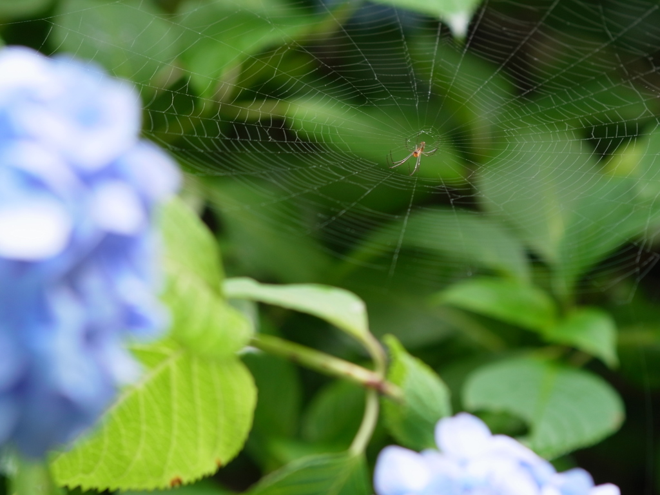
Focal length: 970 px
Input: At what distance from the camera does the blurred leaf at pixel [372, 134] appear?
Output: It's about 56.4 cm away.
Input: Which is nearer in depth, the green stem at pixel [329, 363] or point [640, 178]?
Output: The green stem at pixel [329, 363] is nearer the lens.
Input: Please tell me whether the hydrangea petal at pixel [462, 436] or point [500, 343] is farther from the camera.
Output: Farther: point [500, 343]
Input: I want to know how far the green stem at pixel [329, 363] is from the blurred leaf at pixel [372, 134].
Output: About 18.9 cm.
